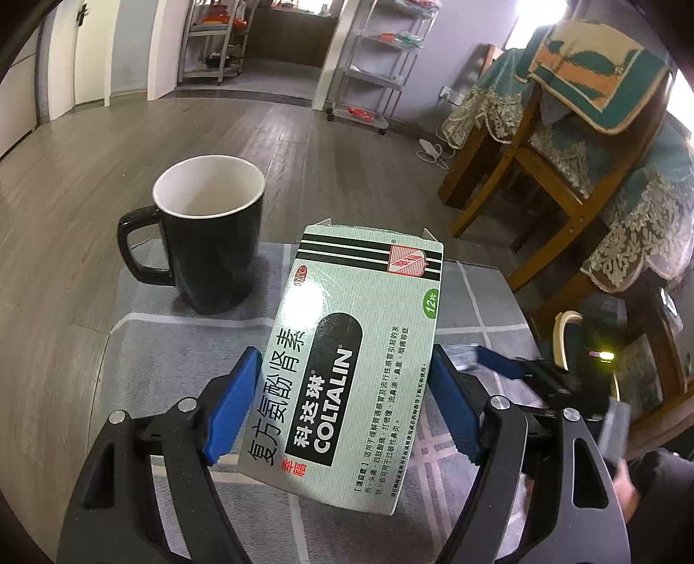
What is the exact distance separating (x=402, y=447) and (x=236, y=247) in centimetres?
15.5

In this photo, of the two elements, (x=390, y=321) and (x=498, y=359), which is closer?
(x=390, y=321)

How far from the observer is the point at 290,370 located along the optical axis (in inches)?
4.11

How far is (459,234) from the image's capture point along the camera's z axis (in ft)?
2.81

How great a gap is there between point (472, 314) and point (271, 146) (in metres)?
0.94

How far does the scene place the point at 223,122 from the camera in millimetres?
976

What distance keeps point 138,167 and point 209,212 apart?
2.759ft

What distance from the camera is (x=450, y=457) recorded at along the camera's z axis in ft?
0.65

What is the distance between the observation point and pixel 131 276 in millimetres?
213

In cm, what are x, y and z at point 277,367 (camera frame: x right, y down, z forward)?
(-2.8, 3.5, 10.6)

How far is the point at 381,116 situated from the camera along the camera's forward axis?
1.35m

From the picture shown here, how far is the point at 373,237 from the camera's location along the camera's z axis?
12.7 cm

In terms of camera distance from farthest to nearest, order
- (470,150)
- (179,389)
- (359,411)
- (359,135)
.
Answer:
1. (359,135)
2. (470,150)
3. (179,389)
4. (359,411)

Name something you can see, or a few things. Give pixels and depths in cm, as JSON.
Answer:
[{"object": "black mug", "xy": [208, 234], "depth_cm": 14.6}, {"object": "pale green Coltalin medicine box", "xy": [351, 360], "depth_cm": 10.4}, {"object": "wooden chair", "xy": [542, 173], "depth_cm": 51.3}]

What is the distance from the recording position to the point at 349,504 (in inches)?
3.04

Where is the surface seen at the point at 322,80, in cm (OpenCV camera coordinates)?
(-12.6, -117.6, 121.5)

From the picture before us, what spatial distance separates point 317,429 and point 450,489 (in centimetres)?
18.9

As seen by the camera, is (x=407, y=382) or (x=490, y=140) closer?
(x=407, y=382)
